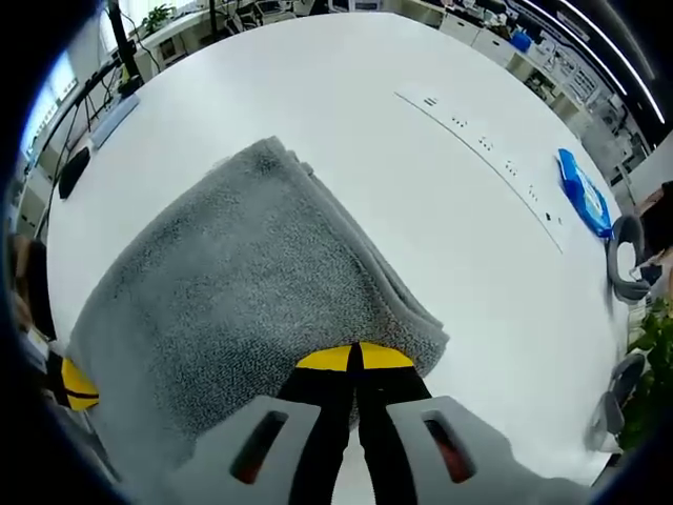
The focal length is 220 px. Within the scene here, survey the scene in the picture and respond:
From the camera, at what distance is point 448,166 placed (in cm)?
18.2

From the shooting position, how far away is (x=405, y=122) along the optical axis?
196mm

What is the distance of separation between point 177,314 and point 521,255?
27.5 centimetres

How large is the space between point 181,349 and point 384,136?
0.23m

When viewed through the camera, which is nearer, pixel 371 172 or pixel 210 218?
pixel 210 218

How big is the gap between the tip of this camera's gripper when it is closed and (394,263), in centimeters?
5.1

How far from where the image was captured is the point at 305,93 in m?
0.20

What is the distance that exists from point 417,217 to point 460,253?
0.04 meters

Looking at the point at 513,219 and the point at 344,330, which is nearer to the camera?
the point at 344,330

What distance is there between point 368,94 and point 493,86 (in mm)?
336

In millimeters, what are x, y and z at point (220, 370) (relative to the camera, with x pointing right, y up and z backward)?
(-73, -72, -97)

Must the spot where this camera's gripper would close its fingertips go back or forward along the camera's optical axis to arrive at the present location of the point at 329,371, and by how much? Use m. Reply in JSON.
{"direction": "back", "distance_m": 0.048}

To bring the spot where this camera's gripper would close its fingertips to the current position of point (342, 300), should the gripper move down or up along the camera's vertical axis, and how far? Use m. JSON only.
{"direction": "up", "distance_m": 0.026}

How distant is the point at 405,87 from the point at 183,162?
0.876ft

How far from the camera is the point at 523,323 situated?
139 millimetres

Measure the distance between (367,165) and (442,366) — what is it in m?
0.16

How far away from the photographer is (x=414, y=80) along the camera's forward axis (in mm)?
237

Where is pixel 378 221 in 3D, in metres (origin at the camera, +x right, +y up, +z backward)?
(0.021, 0.017, -0.154)

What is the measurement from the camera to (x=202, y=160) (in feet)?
0.51

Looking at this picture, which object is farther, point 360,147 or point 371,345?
point 360,147

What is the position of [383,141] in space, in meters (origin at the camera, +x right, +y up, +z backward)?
(0.031, 0.093, -0.181)

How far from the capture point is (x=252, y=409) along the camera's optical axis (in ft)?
0.16

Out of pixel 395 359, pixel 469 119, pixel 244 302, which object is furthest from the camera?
pixel 469 119

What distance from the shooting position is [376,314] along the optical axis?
0.12 m

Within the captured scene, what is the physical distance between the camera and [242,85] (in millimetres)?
200

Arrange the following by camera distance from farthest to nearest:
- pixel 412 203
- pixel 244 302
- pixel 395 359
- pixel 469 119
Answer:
1. pixel 469 119
2. pixel 412 203
3. pixel 244 302
4. pixel 395 359

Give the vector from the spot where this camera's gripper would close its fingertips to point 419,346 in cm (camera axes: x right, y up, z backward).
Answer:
(2.8, -0.1, 1.7)
